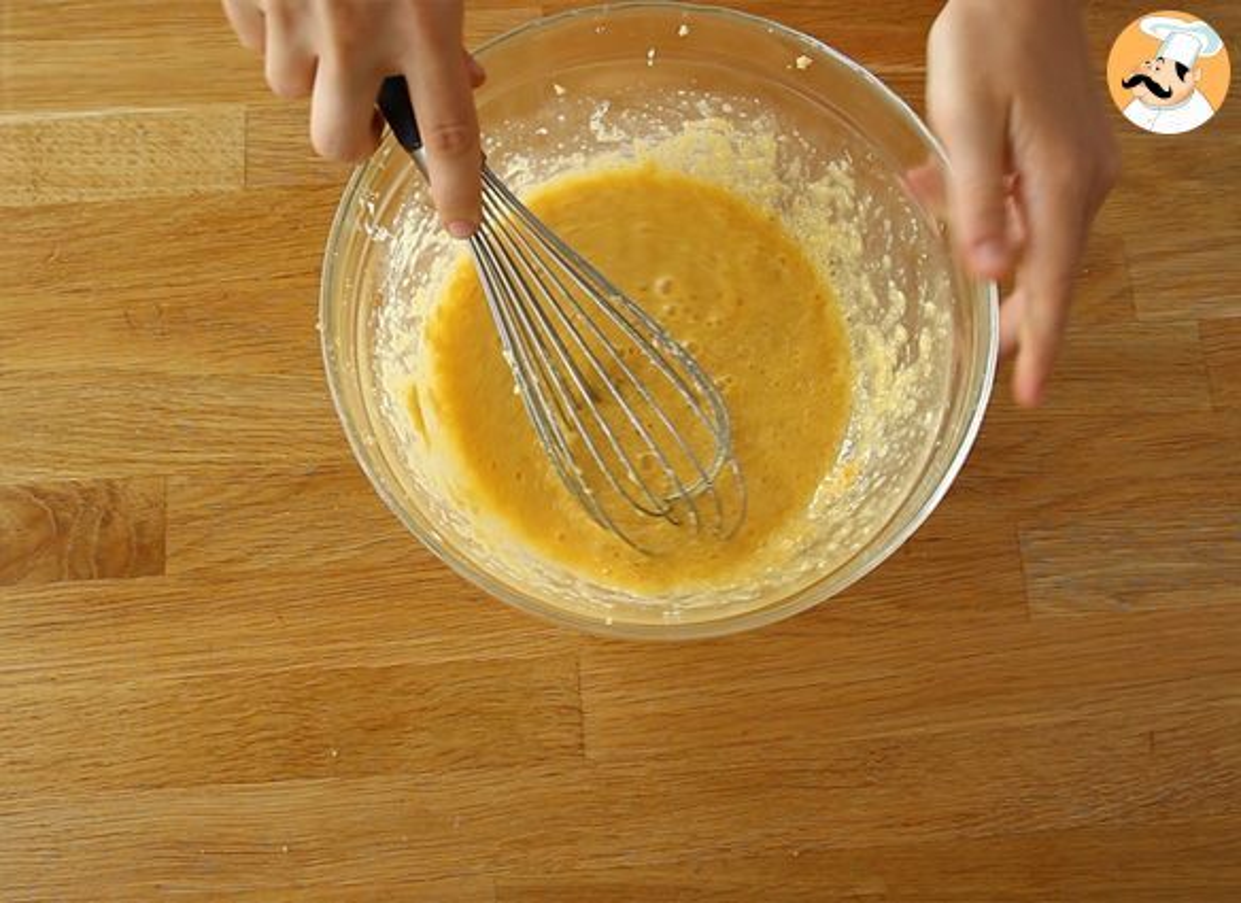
(1) Compute the depth of the metal whisk at (596, 375) in camera coordinates.
1) 0.209 m 2) 0.689 m 3) 0.380 m
Solution: 2)
(2) How far away does the batter in bowl at (712, 317) sit from the point where this was shot?
1) 0.354 m 2) 0.177 m 3) 0.707 m 4) 0.089 m
Solution: 3)
(3) How far is it from pixel (929, 700) over to the metal whisk at (596, 375)?
1) 0.169 m 2) 0.095 m
Solution: 1)
(4) How far is pixel (902, 205) from where the picture was taken?
1) 0.692 m 2) 1.441 m 3) 3.001 m 4) 6.252 m
Solution: 1)
(5) Let me know the depth of pixel (54, 702).
1) 0.339 m 2) 0.687 m
Solution: 2)
(6) Let me know the depth of pixel (929, 700).
1) 0.479 m 2) 0.693 m
Solution: 2)
(7) Estimate the distance between the camera and pixel (389, 627).
1) 0.695 m 2) 1.042 m 3) 0.463 m
Solution: 1)
